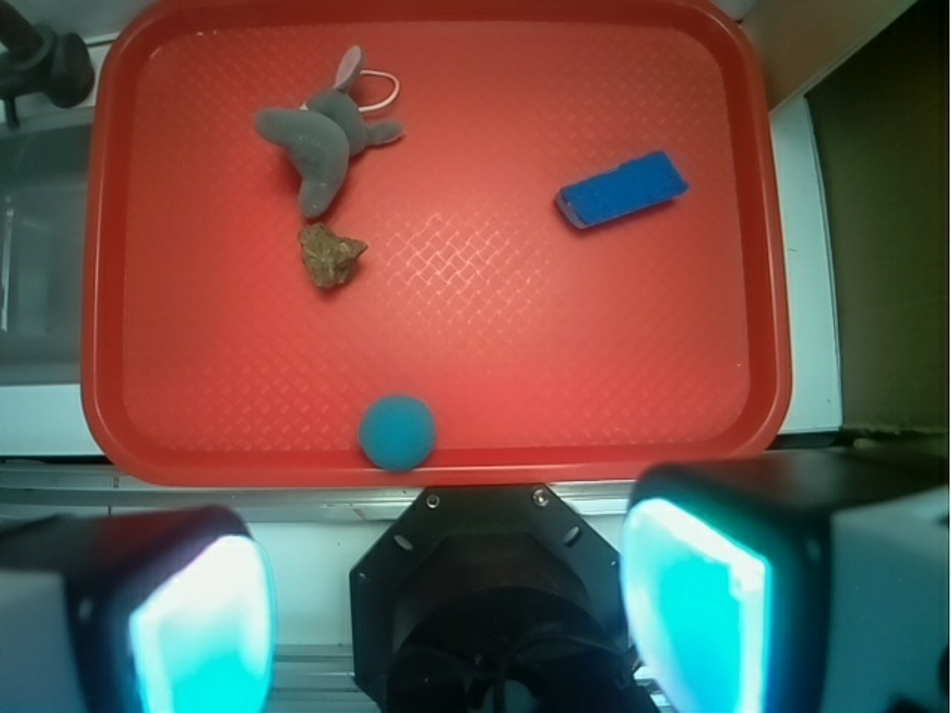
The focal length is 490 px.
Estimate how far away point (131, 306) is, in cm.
28.7
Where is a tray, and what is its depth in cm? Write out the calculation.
Position in the image: (195, 373)
Edge pixels: (85, 242), (779, 242)
Size in the image = 779 - 85 = 694 px
True size ≈ 41.4 cm
Depth = focal length * true size / size in the image = 490 * 41.4 / 694 = 29.2 cm
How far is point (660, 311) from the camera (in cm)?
29.3
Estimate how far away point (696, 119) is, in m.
0.30
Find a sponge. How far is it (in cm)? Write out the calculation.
Position in the image: (623, 187)
Edge pixels: (561, 213), (677, 171)
Size in the image = sqrt((677 - 561)^2 + (213 - 171)^2) = 123 px
True size ≈ 7.4 cm
Depth = focal length * true size / size in the image = 490 * 7.4 / 123 = 29.5 cm
